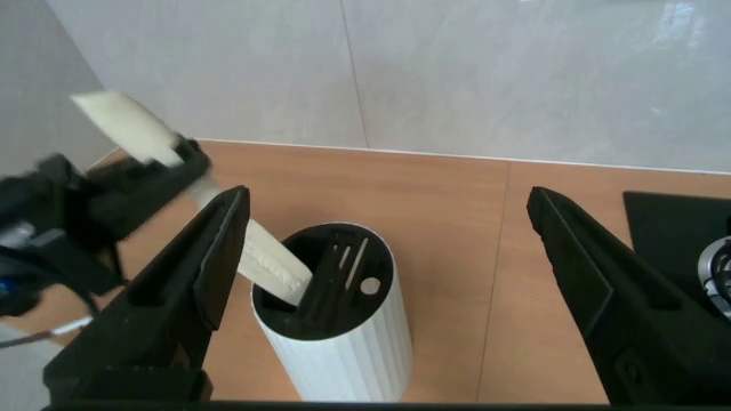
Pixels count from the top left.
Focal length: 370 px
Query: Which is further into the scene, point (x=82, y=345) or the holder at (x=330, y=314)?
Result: The holder at (x=330, y=314)
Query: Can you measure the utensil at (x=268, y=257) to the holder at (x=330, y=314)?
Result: 7.7 cm
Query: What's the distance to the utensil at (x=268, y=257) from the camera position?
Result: 32.9 cm
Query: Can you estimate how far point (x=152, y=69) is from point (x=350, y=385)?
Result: 99.5 cm
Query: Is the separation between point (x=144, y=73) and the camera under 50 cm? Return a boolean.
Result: False
